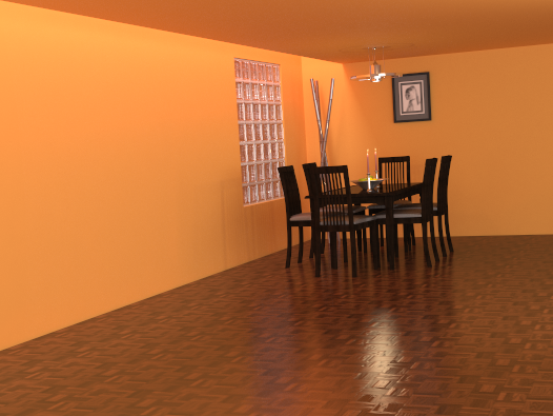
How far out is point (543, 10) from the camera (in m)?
5.98

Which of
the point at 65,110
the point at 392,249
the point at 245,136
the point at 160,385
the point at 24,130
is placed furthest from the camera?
the point at 245,136

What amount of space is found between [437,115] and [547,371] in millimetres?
5344

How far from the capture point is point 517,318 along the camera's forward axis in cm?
487

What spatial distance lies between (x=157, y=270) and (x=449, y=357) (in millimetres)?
2817

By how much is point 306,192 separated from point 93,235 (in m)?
3.94

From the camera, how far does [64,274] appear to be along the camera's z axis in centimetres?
539

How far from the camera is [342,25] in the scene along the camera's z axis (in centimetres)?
610

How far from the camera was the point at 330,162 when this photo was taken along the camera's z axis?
9.30 meters

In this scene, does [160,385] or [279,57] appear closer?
[160,385]

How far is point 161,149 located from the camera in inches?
258

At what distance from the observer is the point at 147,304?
600 cm

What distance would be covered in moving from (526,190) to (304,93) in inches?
92.5

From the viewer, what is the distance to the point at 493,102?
8.68m

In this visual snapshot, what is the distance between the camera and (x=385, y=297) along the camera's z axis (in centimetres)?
575

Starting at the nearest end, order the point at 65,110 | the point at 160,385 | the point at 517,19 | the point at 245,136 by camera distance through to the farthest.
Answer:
1. the point at 160,385
2. the point at 65,110
3. the point at 517,19
4. the point at 245,136

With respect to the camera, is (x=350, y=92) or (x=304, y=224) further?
(x=350, y=92)

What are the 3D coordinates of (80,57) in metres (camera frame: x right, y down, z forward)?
(-1.18, -0.91, 5.63)

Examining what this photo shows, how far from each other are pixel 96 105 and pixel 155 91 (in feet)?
2.57

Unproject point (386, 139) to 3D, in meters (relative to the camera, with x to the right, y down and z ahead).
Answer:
(1.06, -0.66, 9.08)

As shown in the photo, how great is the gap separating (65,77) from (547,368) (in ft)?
10.5

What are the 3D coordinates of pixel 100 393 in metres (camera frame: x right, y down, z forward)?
(-0.73, 0.77, 3.83)

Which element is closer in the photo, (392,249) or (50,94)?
(50,94)
